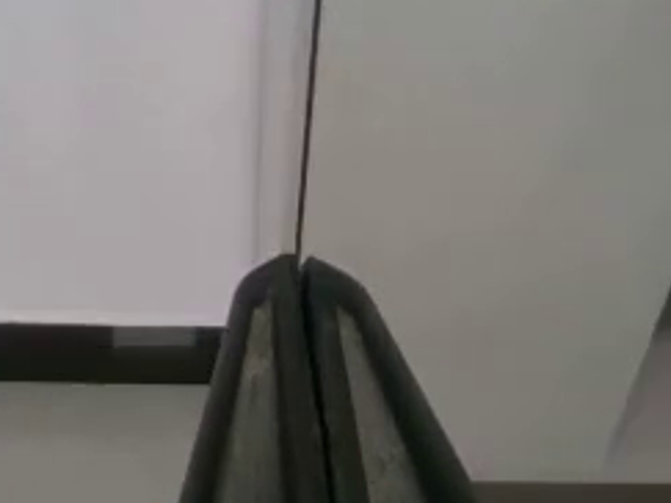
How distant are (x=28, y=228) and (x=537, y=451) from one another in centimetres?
41.4

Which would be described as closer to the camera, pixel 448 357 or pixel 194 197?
pixel 448 357

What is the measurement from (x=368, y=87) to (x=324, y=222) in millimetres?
74

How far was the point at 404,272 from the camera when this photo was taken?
19.53 inches

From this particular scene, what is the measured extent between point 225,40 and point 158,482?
1.108ft

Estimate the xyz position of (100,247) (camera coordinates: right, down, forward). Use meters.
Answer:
(-0.190, -0.003, 0.708)

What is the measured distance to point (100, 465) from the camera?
0.68 m

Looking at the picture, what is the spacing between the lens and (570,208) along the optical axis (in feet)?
1.60

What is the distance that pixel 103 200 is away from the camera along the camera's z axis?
690 mm

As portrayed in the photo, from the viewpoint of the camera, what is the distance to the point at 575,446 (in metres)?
0.59

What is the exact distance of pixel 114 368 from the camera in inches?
29.68

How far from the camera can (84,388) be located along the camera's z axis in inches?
29.03

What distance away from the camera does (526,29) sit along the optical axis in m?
0.44

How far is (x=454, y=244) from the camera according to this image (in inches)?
19.32

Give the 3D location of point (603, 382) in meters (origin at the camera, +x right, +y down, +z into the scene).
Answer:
(0.159, 0.080, 0.556)

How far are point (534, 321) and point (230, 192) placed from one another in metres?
0.28

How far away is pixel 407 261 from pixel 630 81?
0.14 meters

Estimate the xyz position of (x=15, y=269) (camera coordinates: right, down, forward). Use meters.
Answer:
(-0.262, 0.014, 0.706)

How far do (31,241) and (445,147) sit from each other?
38.2 cm
